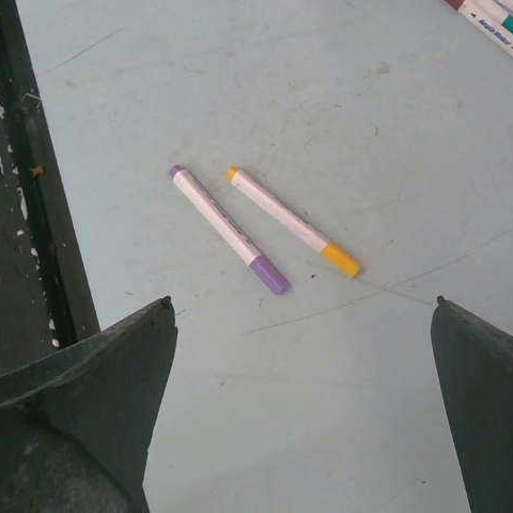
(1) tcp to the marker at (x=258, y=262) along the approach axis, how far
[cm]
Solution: Roughly 12.7 cm.
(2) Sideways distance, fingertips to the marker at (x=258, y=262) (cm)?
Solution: My estimate is 3.4 cm to the left.
